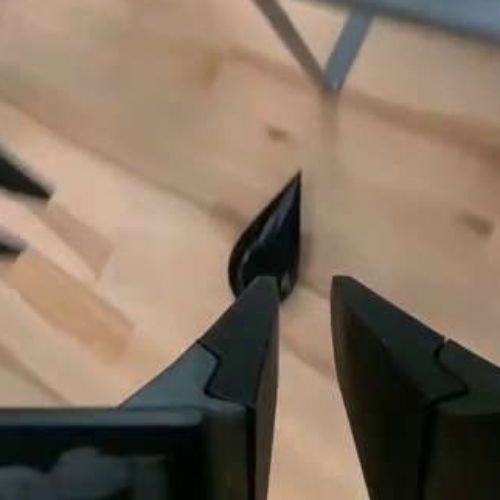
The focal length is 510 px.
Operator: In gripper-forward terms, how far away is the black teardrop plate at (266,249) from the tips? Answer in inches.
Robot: 8.3
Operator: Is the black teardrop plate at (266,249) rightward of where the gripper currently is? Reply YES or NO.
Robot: NO.
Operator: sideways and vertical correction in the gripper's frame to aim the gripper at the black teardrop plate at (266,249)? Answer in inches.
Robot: left: 0.4, down: 3.2
